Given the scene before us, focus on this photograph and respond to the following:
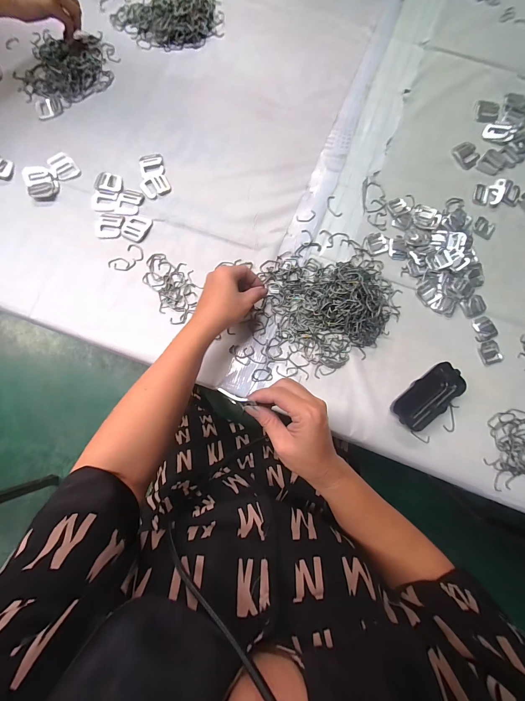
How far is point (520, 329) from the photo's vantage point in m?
0.464

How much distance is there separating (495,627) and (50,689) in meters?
0.311

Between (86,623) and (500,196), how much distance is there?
74.9 cm

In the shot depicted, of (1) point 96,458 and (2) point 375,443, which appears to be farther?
(2) point 375,443

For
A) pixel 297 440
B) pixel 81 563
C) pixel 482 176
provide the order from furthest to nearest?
1. pixel 482 176
2. pixel 297 440
3. pixel 81 563

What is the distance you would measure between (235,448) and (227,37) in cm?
82.0

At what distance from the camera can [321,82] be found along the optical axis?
1.864 ft

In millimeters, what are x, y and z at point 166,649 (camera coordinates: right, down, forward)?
(-54, 170, 167)

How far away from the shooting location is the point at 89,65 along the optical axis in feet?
1.874

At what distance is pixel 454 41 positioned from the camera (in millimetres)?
595

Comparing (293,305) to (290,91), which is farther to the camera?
(290,91)

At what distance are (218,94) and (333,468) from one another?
27.18 inches

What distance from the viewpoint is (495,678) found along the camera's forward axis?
0.584ft

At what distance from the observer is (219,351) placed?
451 millimetres

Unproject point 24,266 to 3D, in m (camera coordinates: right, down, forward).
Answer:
(-0.394, -0.139, 0.487)

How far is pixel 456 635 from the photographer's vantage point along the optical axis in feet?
0.697

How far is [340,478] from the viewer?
0.305 metres

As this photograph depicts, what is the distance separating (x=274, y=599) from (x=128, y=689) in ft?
0.362

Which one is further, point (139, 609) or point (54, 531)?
point (54, 531)

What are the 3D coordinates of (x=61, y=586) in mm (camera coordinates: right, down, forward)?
(-133, 156, 194)

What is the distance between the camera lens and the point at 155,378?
1.108 feet

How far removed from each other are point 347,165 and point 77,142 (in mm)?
495

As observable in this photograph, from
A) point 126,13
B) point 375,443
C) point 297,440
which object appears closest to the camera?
point 297,440
